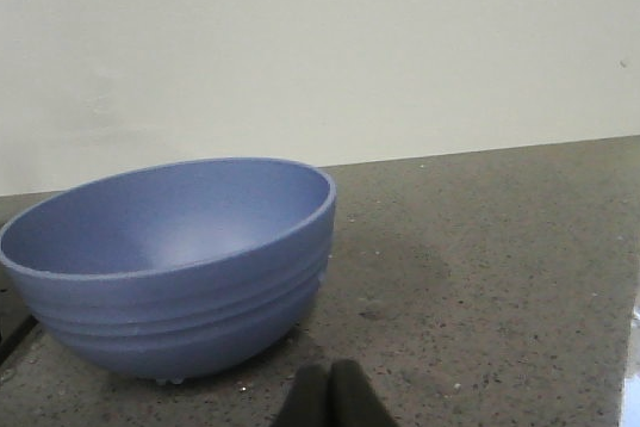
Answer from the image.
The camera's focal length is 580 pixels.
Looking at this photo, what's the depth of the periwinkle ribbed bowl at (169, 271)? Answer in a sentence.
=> The camera is 7.9 inches from the periwinkle ribbed bowl at (169, 271).
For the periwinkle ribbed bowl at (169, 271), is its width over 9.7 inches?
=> no
